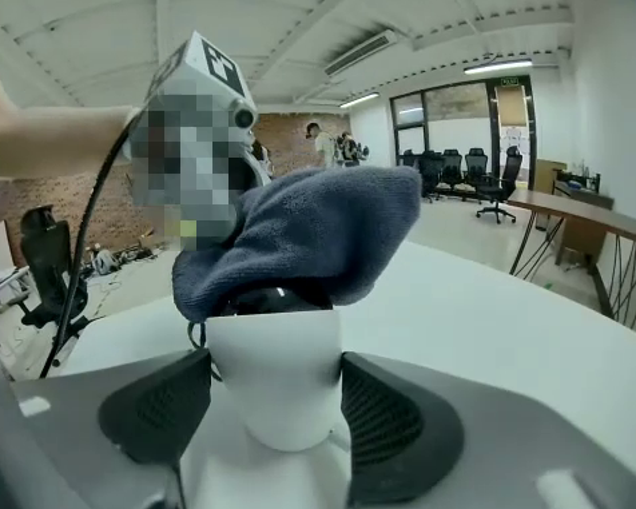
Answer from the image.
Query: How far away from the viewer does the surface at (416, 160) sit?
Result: It's 438cm away.
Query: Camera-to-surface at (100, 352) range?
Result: 15cm.
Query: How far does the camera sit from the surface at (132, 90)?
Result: The camera is 186cm from the surface at (132, 90).
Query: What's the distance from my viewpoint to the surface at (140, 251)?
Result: 286cm from the camera.
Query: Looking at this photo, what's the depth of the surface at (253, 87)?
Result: The camera is 314cm from the surface at (253, 87).
